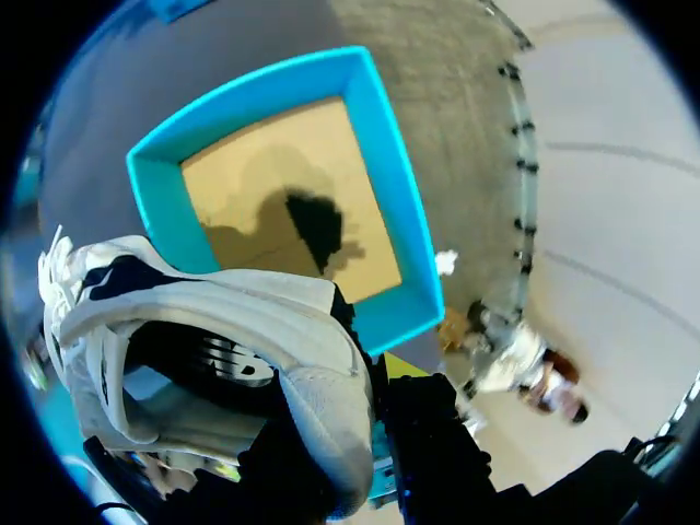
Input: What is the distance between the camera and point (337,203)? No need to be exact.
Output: 35 cm
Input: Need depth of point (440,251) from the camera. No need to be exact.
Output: 136 cm
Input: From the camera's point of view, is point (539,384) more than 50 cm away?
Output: Yes
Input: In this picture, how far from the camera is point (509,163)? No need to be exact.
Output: 130 cm
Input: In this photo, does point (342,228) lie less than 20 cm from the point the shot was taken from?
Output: No
